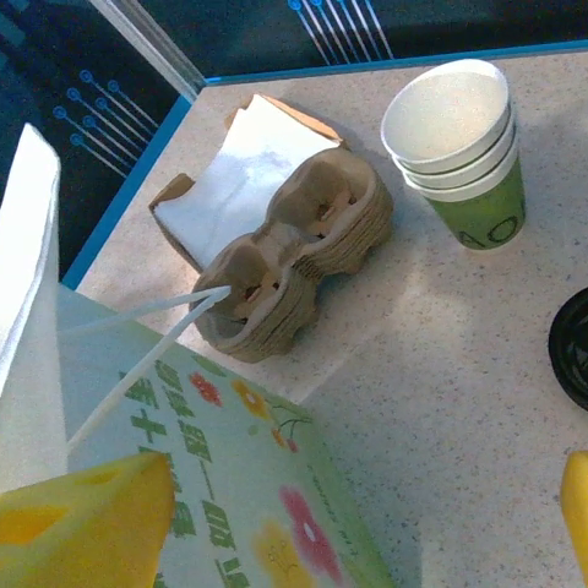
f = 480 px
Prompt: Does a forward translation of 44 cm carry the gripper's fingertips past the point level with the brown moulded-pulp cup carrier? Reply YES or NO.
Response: YES

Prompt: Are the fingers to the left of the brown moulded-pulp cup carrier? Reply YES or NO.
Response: NO

